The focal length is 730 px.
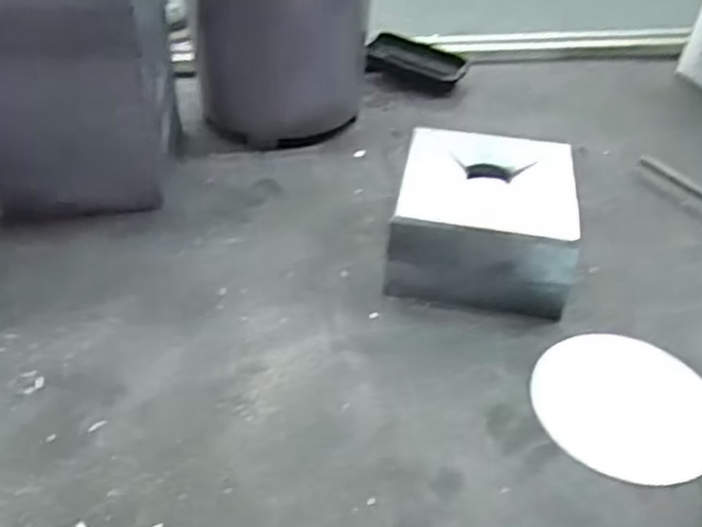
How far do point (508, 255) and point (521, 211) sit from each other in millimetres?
32

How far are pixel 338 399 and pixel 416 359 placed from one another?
0.063 metres

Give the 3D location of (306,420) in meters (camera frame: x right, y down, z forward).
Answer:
(-0.027, 0.096, 0.446)

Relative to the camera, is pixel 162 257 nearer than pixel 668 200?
Yes

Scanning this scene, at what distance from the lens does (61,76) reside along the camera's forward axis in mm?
532

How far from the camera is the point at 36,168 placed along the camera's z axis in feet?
1.889

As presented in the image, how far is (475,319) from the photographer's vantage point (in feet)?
1.716

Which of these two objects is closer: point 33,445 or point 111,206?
point 33,445

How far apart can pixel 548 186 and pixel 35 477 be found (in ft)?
1.272

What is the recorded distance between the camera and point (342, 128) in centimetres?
72.0

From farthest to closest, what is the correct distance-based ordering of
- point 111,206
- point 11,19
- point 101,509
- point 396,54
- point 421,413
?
1. point 396,54
2. point 111,206
3. point 11,19
4. point 421,413
5. point 101,509

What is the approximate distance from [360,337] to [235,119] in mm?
277

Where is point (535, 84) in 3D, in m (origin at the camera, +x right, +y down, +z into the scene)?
(0.209, -0.203, 0.824)

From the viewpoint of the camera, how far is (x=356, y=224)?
600mm

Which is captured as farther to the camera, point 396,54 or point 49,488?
point 396,54

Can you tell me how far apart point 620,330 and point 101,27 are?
0.426 m

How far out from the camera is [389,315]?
0.520 m

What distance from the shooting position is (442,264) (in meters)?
0.518

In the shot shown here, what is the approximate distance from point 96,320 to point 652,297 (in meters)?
0.408

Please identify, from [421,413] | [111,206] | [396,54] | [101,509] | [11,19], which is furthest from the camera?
[396,54]

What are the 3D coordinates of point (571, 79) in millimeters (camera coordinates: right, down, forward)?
(253, -211, 833)

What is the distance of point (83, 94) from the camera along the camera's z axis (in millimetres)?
542

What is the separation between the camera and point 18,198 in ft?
1.939
